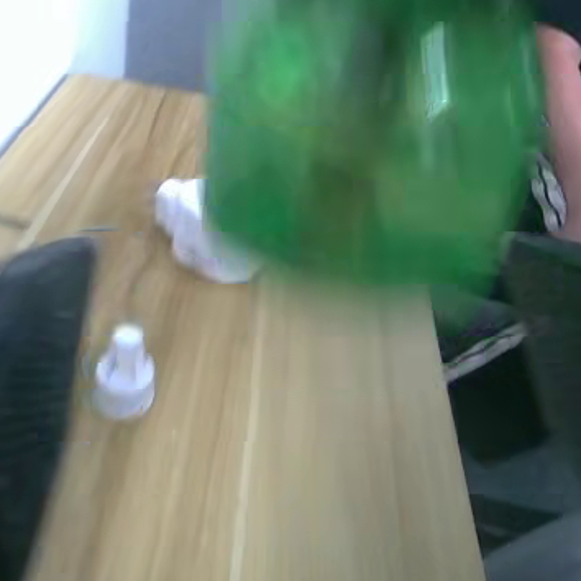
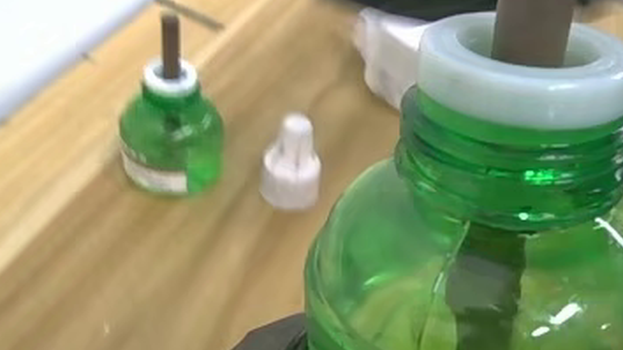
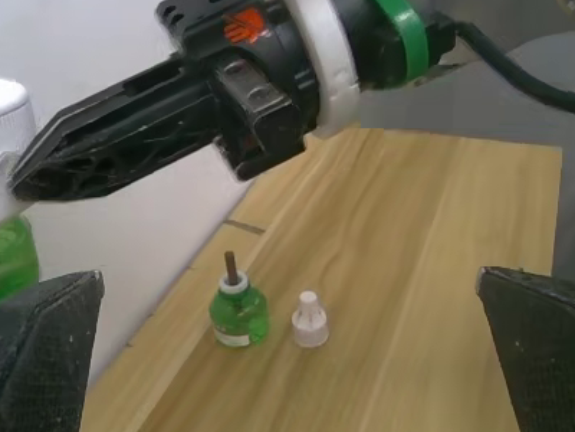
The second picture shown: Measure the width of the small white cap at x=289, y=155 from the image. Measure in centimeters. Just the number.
2.5
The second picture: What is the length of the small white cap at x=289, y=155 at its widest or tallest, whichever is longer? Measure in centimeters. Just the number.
4.3
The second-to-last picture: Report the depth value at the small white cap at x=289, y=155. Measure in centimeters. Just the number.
30.7
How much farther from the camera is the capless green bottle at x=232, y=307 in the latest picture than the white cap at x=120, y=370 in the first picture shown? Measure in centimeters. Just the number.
13.7
